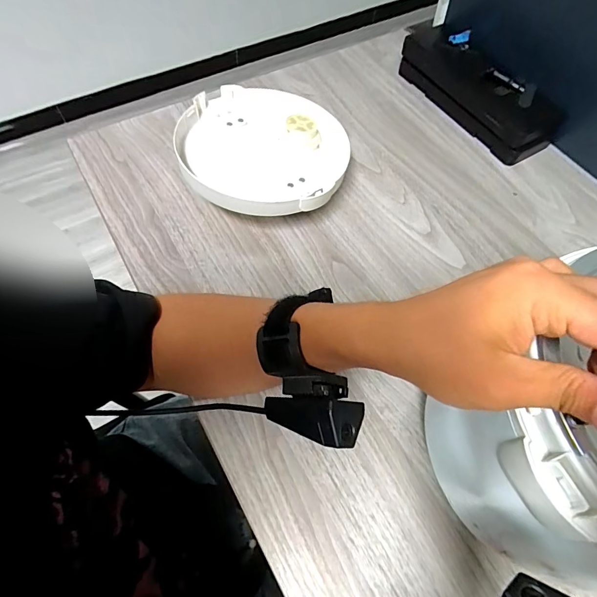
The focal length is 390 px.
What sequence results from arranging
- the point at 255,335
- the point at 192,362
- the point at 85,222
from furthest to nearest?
1. the point at 85,222
2. the point at 192,362
3. the point at 255,335

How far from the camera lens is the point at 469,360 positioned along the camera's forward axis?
172 mm

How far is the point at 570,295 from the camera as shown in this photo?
157 millimetres

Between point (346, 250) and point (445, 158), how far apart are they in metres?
0.219

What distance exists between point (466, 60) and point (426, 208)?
0.859 feet

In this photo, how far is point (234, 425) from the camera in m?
0.361

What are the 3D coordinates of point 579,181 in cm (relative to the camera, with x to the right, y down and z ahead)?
(38.2, -15.8, 52.7)

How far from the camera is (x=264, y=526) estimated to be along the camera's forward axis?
1.064 feet

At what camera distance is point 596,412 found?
157 mm

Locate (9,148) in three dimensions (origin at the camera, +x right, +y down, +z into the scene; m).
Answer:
(-1.156, -0.598, 1.549)

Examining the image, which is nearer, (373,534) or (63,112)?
(373,534)

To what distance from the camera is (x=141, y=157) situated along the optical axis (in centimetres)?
51.6

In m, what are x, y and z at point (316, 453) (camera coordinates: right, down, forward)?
(0.017, 0.141, 0.352)

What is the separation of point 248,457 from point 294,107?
1.319 ft

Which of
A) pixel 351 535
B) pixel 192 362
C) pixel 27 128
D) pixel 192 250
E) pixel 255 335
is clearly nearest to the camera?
pixel 255 335

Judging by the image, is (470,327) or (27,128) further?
(27,128)

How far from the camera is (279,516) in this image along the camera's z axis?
32.7 cm

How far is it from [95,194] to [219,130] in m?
0.175

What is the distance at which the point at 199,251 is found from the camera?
1.464ft

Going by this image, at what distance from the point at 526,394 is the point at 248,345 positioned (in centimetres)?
16.1

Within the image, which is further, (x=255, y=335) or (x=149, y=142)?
(x=149, y=142)

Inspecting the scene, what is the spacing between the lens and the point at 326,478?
343mm

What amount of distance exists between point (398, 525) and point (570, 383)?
230mm
